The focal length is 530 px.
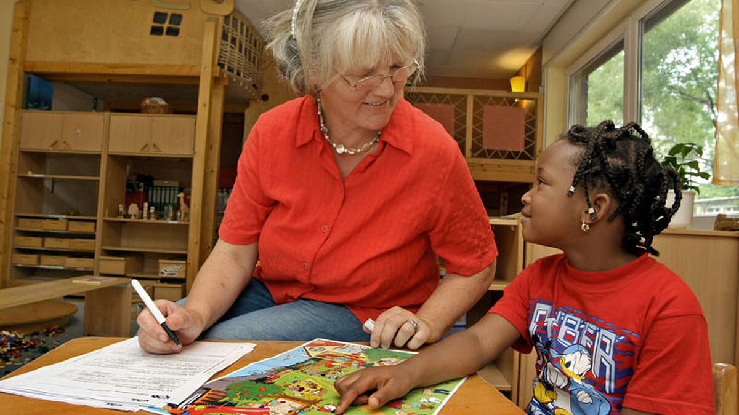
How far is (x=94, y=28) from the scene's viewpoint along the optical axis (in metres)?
4.24

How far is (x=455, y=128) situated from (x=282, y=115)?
10.9 ft

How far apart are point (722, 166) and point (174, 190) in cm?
410

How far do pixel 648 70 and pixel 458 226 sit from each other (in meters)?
2.40

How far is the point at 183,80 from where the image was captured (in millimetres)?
4270

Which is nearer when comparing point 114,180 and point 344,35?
point 344,35

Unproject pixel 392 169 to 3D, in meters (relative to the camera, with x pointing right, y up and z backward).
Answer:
(0.05, 0.08, -1.18)

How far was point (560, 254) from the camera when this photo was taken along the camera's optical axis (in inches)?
41.5

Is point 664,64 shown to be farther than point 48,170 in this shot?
No

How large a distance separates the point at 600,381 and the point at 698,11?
234cm

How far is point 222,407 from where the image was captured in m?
0.61

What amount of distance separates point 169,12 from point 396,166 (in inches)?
149

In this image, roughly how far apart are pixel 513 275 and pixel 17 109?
13.9ft

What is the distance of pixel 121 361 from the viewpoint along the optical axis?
0.80 meters

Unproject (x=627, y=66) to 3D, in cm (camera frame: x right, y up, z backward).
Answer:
(155, 84, -314)

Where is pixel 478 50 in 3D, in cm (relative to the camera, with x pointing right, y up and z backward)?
(102, 148, -494)

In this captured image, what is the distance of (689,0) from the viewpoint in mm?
2576

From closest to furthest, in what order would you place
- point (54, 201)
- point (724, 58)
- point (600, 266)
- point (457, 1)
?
point (600, 266) → point (724, 58) → point (457, 1) → point (54, 201)

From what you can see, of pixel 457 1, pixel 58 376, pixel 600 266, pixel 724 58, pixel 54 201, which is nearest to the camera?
pixel 58 376

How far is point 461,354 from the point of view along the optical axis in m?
0.82

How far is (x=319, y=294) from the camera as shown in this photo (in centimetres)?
119

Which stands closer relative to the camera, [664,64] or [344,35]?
[344,35]

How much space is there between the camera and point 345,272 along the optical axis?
3.73ft
